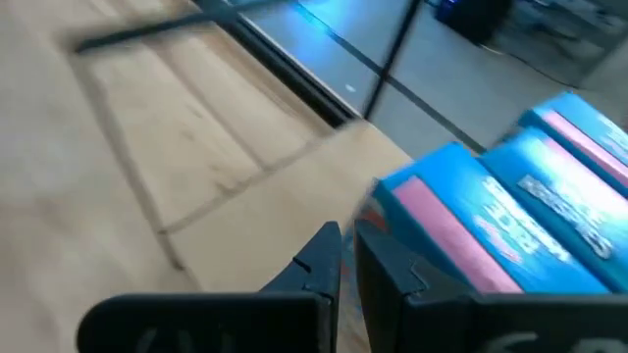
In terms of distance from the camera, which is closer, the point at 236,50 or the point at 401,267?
the point at 401,267

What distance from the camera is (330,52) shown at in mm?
2025

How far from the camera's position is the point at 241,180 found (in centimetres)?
29.5

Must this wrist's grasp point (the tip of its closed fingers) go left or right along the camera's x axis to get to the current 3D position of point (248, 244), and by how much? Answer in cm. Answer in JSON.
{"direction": "left", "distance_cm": 5.9}

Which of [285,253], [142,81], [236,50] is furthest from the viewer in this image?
[236,50]

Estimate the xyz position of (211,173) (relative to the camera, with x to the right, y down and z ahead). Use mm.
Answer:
(-100, -4, 293)

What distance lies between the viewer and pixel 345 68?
1.958 m

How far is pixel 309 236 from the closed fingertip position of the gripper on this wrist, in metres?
0.124

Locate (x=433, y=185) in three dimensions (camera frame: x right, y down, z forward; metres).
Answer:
(0.039, 0.003, 0.111)

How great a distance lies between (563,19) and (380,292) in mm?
3676

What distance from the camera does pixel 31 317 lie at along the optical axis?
0.204 metres

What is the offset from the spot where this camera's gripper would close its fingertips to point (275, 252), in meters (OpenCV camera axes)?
(-0.041, 0.033, 0.108)

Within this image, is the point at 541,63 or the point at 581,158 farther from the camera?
the point at 541,63

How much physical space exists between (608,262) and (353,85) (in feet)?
6.095

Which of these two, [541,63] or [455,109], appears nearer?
[455,109]

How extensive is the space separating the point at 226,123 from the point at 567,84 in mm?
2846

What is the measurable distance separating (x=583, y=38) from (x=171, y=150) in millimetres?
3624

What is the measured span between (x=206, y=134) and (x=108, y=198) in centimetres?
10.3

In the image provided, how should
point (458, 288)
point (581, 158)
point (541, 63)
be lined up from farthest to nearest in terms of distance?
point (541, 63) → point (581, 158) → point (458, 288)

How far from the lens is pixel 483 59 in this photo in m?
2.308

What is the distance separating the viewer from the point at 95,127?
29.5cm

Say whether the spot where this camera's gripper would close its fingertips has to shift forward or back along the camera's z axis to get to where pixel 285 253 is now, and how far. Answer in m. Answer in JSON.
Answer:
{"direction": "forward", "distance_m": 0.109}

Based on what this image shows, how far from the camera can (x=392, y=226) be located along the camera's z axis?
4.43 inches

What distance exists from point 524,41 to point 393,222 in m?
3.236

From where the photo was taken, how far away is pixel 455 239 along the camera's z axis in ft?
0.325

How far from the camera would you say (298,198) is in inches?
9.65

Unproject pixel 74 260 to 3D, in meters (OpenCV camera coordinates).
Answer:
(-0.178, 0.060, 0.227)
